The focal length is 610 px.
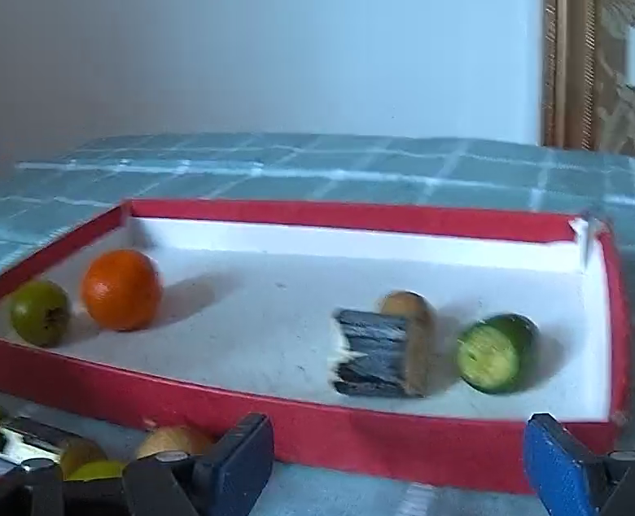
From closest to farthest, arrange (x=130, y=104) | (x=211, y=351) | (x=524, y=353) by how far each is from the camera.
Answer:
1. (x=524, y=353)
2. (x=211, y=351)
3. (x=130, y=104)

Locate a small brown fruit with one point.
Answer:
[406,306]

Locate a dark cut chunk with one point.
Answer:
[378, 365]

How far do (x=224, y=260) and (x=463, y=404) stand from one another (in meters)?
0.200

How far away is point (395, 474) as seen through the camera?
195 millimetres

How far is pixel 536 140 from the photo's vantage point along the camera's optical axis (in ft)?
2.740

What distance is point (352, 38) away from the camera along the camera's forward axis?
901 mm

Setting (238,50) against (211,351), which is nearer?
(211,351)

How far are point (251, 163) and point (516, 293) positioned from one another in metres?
0.351

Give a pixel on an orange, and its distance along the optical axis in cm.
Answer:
(121, 290), 29.6 cm

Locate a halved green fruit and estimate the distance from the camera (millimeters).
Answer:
(496, 355), 225 millimeters

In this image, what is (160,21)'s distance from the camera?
940 millimetres

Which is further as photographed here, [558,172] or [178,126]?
[178,126]

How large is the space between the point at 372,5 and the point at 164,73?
361mm

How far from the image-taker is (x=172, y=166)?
636 millimetres

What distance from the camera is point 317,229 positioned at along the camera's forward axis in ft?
1.229

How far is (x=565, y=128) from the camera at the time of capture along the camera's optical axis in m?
0.803

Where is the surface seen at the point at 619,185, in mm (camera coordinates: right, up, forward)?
(266, 67, 491)

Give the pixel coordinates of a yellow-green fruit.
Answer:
[101,470]

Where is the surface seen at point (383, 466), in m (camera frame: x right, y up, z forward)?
(0.021, -0.069, 0.194)

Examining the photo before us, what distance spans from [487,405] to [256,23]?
829 millimetres

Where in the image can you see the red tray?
(282, 419)

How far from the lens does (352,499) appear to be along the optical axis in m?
0.192
